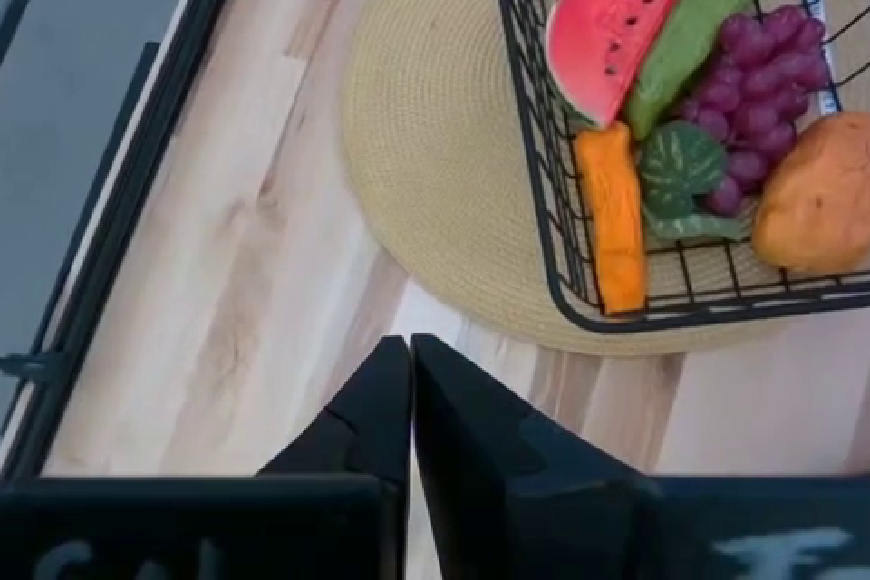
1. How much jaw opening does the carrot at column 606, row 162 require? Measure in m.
0.026 m
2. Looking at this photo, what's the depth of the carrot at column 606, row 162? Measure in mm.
346 mm
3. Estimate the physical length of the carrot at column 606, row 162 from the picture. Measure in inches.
4.2 in
